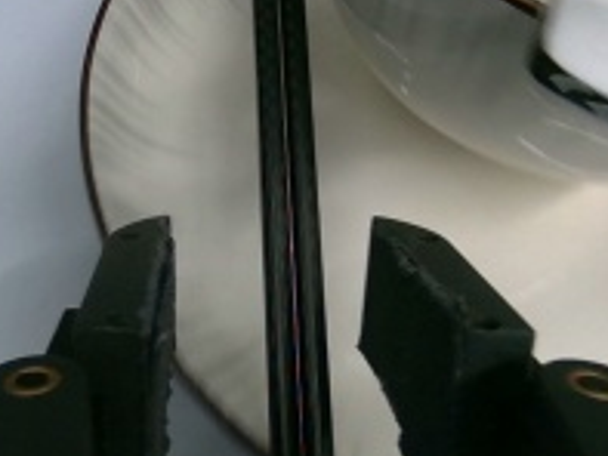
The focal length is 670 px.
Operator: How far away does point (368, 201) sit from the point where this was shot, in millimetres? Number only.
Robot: 162
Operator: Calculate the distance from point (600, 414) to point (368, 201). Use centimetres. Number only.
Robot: 9.7
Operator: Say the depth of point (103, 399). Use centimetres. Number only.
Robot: 6.7
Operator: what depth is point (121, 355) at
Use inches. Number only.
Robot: 2.6
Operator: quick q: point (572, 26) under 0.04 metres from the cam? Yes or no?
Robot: no
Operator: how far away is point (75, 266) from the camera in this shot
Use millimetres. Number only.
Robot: 150
